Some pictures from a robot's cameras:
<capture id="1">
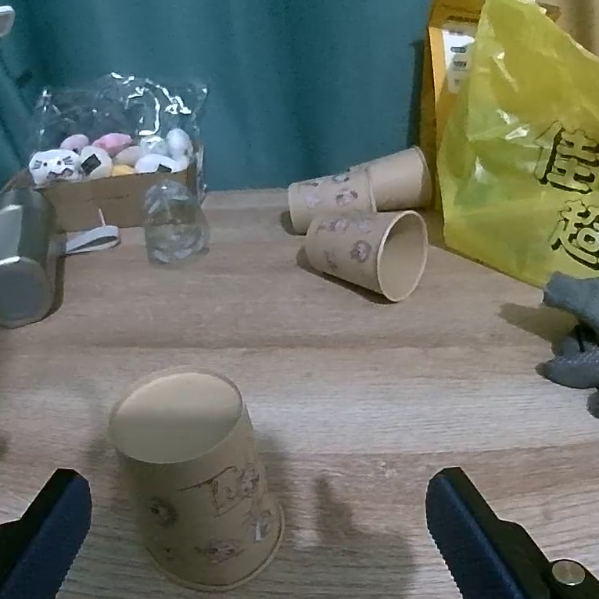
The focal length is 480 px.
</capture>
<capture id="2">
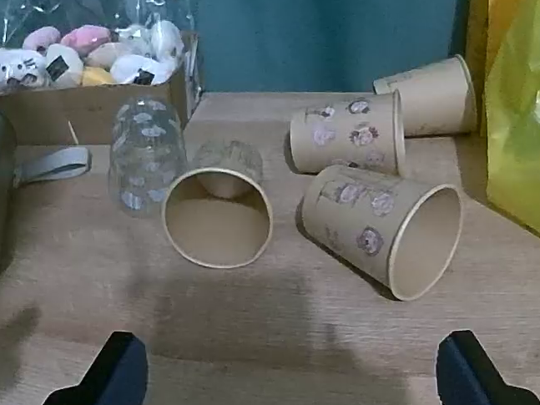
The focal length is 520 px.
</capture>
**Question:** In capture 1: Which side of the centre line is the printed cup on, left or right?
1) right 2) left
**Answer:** 2

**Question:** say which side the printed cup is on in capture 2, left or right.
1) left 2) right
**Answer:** 2

